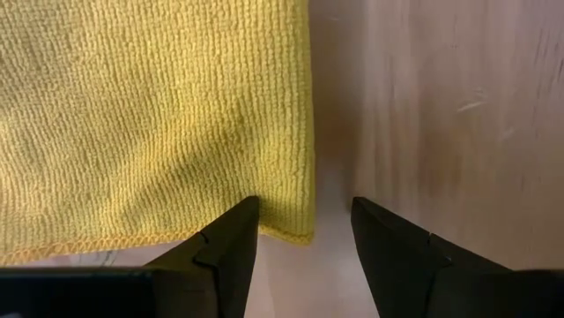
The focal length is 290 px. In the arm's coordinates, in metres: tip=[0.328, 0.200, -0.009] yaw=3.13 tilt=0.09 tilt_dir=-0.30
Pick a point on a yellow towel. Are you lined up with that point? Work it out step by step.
Yellow towel: at (155, 92)
Where the gripper would land: (310, 211)
Error right in the image: about -0.053 m
Error up in the image: about 0.044 m
Image right, in the arm's axes = (cos(yaw), sin(yaw)) = (cos(3.13), sin(3.13)) = (-1.000, 0.012)
Image up, in the arm's axes = (-sin(yaw), cos(yaw)) = (-0.012, -1.000)
Move = error right * image right + error up * image up = -0.053 * (-1.000, 0.012) + 0.044 * (-0.012, -1.000) = (0.052, -0.045) m
Target = tip + move = (0.328, 0.200) + (0.052, -0.045) = (0.380, 0.155) m
Length of the move = sqrt(0.052^2 + (-0.045)^2) = 0.069 m
Lined up (within 0.02 m)? 0.069 >= 0.02, so no
